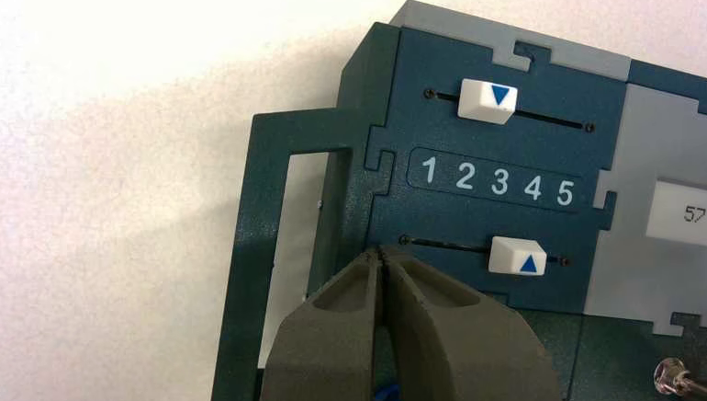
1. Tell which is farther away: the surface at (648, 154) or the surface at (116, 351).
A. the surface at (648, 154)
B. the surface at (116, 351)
B
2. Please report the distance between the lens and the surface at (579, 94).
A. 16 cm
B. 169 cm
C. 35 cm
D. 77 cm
A
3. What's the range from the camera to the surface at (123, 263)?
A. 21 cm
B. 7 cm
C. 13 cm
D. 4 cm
A
